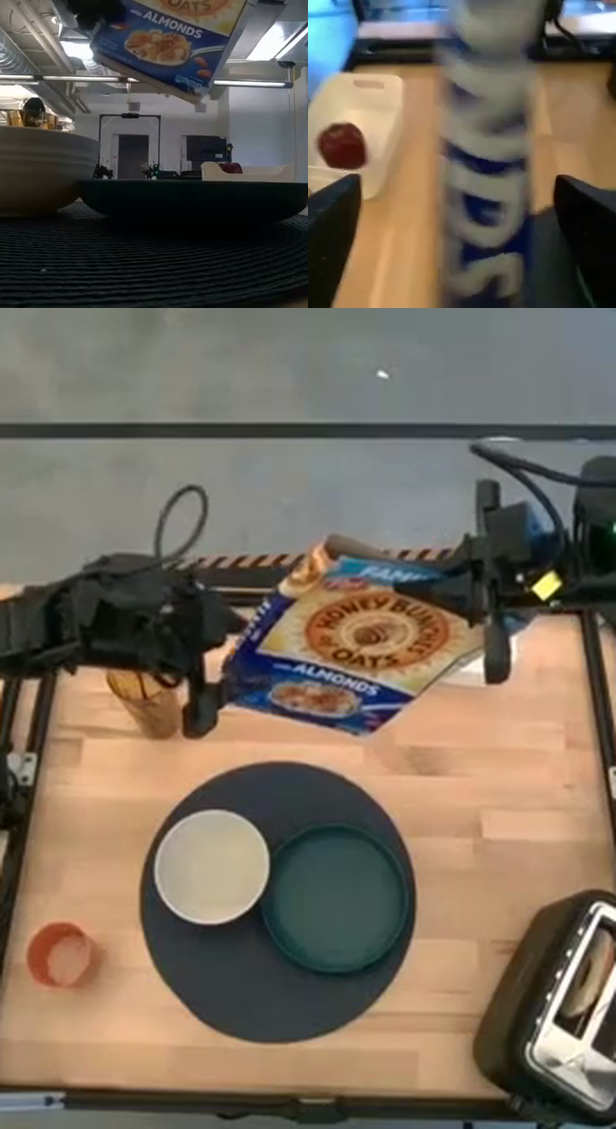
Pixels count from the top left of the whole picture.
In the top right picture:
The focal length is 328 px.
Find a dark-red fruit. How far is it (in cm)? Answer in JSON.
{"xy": [342, 144], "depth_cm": 45.2}
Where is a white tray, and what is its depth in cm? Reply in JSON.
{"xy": [377, 96], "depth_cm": 57.3}
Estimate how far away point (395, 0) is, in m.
2.755
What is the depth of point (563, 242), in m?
0.398
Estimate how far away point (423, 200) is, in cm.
46.7
